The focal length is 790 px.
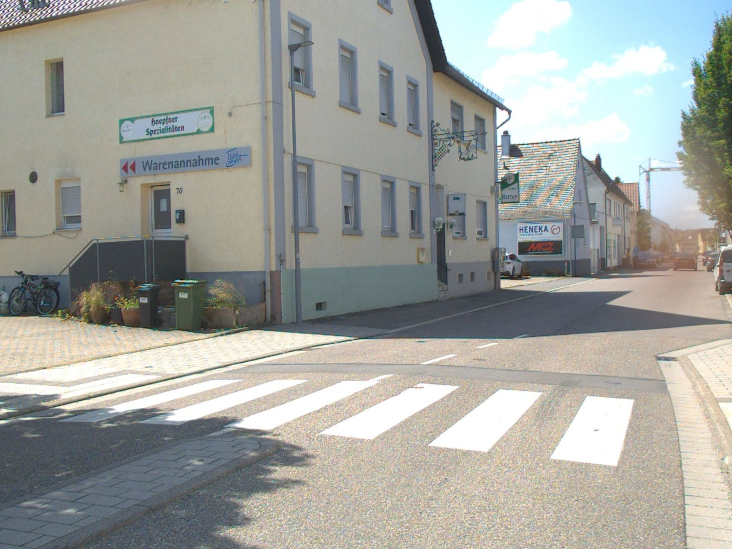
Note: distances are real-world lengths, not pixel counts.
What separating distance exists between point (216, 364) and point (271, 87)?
830cm

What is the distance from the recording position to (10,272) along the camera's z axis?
22142 mm

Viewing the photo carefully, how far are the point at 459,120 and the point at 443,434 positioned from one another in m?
26.2

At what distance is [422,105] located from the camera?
27.5m

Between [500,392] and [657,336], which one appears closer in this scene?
[500,392]

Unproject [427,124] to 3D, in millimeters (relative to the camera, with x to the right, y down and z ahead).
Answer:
(2168, -5053, 27869)

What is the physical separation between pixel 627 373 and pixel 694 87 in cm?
2167

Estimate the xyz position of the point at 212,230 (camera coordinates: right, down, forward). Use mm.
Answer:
(-3749, -1020, 19144)

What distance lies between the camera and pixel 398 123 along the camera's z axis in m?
25.5

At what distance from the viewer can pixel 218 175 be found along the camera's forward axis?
62.6 ft

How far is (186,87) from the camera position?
19472 mm

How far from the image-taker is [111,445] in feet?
22.0

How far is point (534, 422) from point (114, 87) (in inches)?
649

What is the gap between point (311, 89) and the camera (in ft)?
66.1

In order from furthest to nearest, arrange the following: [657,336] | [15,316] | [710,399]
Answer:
1. [15,316]
2. [657,336]
3. [710,399]

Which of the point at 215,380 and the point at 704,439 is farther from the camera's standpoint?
the point at 215,380

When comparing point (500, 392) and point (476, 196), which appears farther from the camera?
point (476, 196)

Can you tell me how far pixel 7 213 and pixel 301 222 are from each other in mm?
9055

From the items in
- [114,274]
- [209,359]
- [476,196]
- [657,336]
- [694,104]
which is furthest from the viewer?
[476,196]

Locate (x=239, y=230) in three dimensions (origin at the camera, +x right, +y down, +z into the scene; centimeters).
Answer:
(-304, -102, 1886)

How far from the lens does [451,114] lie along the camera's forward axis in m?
30.8

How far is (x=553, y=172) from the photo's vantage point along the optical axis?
2214 inches

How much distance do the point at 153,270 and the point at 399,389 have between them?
10.7 m
